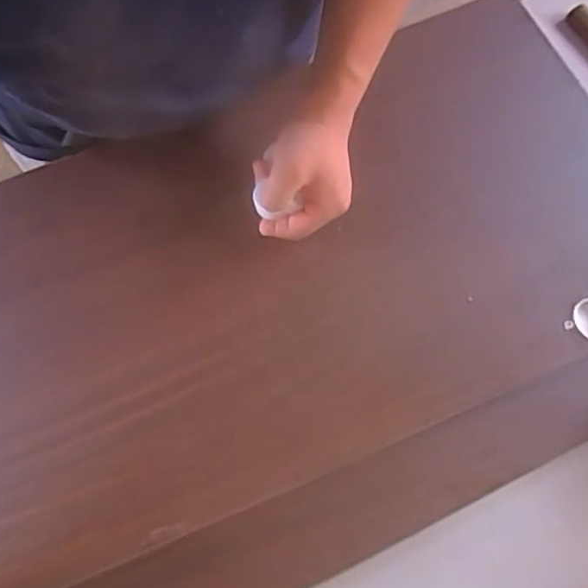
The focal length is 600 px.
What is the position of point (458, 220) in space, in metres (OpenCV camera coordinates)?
(0.147, -0.070, 0.575)

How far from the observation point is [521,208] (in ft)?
1.91

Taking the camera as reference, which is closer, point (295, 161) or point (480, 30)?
point (295, 161)

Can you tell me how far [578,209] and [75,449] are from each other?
492 millimetres

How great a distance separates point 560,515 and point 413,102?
1.269 feet

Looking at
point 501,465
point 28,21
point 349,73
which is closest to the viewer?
point 28,21

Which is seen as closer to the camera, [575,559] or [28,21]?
[28,21]

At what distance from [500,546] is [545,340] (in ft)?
0.57

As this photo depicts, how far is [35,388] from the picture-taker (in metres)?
0.50

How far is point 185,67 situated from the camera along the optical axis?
384mm

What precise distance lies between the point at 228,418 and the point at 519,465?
0.24 metres

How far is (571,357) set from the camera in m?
0.55

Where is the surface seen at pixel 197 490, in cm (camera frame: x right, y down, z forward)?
(-7.8, 15.3, 47.0)

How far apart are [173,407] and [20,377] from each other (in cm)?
14.1

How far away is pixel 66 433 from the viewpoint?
0.49m

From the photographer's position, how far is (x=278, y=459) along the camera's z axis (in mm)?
485

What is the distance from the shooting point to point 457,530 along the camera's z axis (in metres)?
0.53

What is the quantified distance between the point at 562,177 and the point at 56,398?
50.3 centimetres

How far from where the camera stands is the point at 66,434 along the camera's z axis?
19.12 inches

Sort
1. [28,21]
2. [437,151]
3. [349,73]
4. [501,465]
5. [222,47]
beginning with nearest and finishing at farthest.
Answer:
[28,21]
[222,47]
[349,73]
[501,465]
[437,151]

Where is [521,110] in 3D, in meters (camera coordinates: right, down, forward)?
(0.218, -0.182, 0.614)

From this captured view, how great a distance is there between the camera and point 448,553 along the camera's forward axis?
0.53 m
